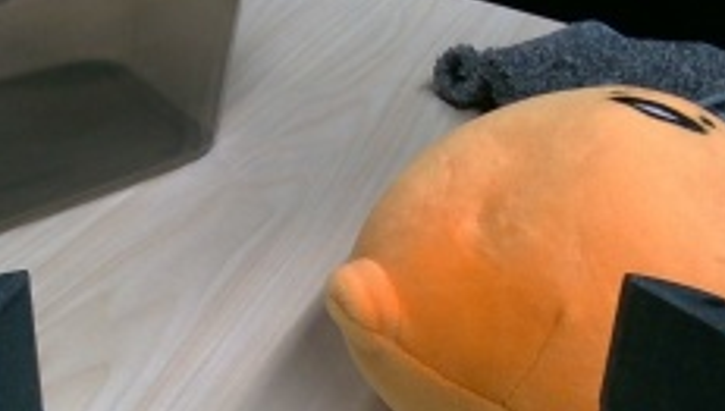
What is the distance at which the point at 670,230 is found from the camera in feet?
0.581

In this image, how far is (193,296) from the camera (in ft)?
0.850

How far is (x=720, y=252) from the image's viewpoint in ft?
0.590

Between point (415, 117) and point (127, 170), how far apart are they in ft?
0.566

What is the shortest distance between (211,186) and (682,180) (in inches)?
7.86

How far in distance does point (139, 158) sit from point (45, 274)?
0.075 metres

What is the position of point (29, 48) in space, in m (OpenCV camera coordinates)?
(-0.124, -0.059, 0.245)

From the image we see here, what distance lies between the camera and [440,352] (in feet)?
0.576

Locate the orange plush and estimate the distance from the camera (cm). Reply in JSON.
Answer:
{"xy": [604, 274], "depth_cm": 17.0}

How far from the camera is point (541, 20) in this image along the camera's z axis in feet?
1.834

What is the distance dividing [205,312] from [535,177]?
131mm

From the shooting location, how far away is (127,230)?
0.281 meters

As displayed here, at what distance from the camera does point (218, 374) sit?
0.231m

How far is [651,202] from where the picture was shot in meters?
0.180

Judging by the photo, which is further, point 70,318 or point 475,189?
point 70,318

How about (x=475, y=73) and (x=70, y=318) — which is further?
(x=475, y=73)

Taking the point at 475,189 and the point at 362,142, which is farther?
the point at 362,142

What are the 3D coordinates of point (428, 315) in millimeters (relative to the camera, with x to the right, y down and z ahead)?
(16, 28, 178)
